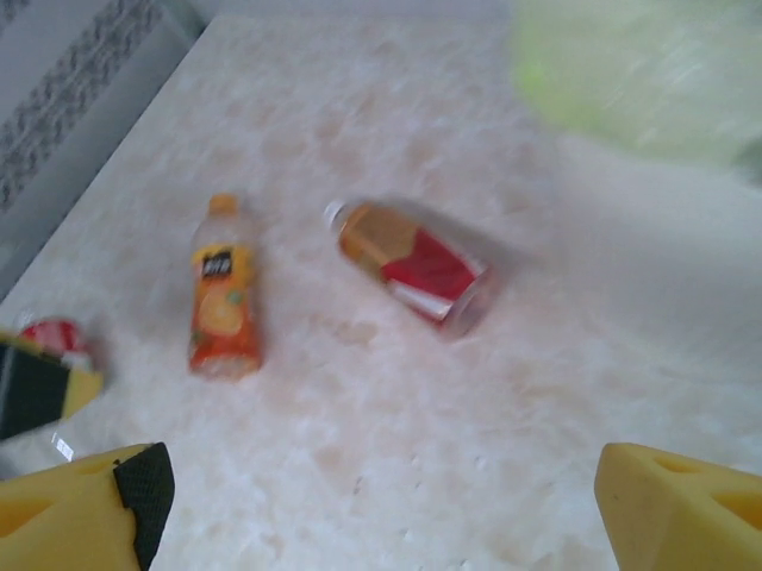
If a push sent the orange bottle @ (x=223, y=312) sliding toward the red-labelled bottle @ (x=411, y=262), which direction would it head from the camera's viewpoint, right or left?
Answer: right
Which side should I shove the orange bottle @ (x=223, y=312) from, left or right, so it slides out of the frame across the closer side edge?
Answer: right
Which side edge of the image, right or left, would the blurred bin @ (x=643, y=71) reach first if pushed sideways along the shortest route out?
Answer: right
